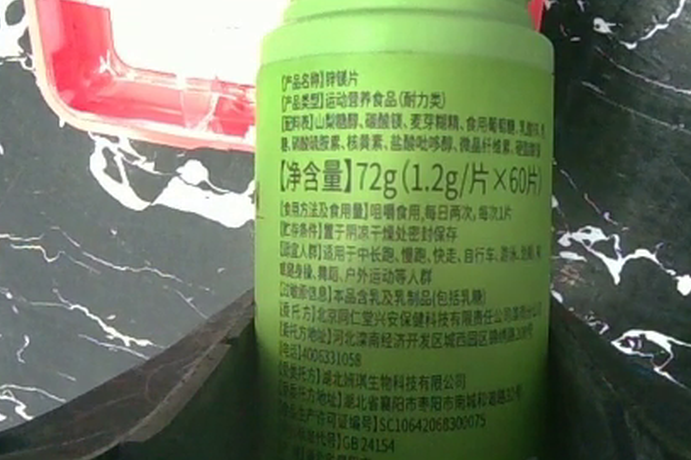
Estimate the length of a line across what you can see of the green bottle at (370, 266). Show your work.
Actual span ≈ 4.5 cm
Endpoints: (255, 265), (549, 268)
Span in the image = √((549 - 255)² + (268 - 265)²) = 294 px
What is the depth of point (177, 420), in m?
0.085
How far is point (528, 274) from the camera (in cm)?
10.9
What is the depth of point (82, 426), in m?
0.079
